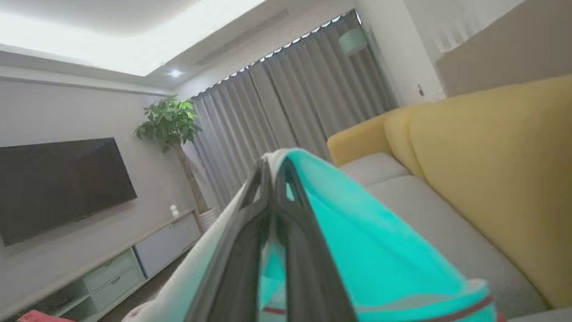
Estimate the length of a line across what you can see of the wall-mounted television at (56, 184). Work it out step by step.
True size ≈ 71.1 cm
Edges: (41, 143), (70, 221)
Size in the image = √((70 - 41)² + (221 - 143)²) = 83 px
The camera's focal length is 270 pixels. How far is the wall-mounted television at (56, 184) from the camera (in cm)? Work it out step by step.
Distance from the camera = focal length × true size / size in the image = 270 × 71.1 / 83 = 231.3 cm
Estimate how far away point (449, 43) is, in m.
1.561
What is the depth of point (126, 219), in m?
2.852
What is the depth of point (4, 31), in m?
2.172
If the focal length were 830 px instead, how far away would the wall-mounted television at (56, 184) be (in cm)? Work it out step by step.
Distance from the camera = focal length × true size / size in the image = 830 × 71.1 / 83 = 711.0 cm
